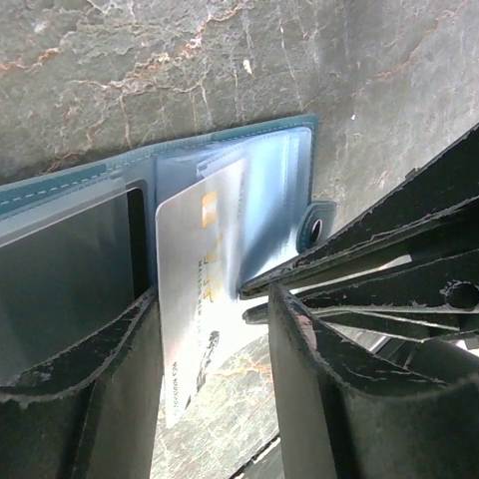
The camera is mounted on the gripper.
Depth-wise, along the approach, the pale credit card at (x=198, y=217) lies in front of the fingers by 14 mm.
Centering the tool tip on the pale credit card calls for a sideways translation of 5 mm left.
